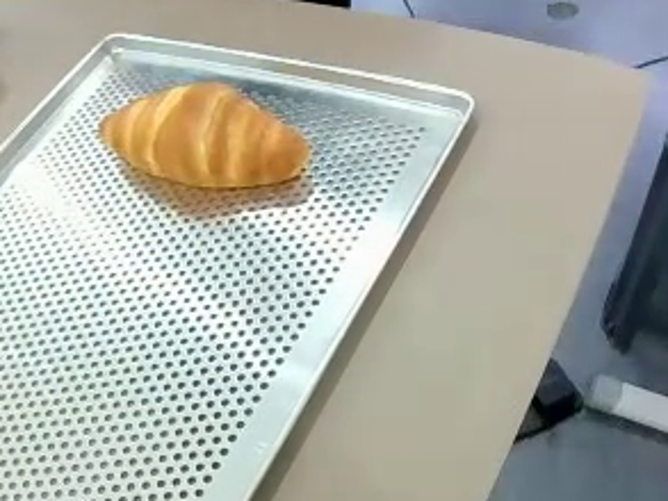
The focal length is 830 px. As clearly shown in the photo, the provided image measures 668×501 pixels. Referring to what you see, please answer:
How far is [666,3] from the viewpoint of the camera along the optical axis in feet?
6.676

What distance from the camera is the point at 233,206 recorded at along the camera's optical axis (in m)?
0.501

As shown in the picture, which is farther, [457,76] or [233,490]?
[457,76]

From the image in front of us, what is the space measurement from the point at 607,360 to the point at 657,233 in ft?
0.995

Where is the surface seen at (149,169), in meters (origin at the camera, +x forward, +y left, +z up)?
(0.510, 0.116, 0.053)

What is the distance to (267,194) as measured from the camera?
1.646 feet

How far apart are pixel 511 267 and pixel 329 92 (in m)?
0.191

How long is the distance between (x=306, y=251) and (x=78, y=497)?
0.609ft

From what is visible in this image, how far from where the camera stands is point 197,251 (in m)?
0.482

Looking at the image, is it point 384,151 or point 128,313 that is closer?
point 128,313

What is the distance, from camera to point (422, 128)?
20.43 inches

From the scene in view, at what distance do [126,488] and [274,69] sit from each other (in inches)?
12.50

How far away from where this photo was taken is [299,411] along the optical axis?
1.279ft

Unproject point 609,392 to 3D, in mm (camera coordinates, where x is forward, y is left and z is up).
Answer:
(1297, -459, -225)

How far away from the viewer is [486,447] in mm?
378

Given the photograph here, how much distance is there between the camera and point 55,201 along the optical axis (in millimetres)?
531

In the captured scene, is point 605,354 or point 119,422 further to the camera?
point 605,354
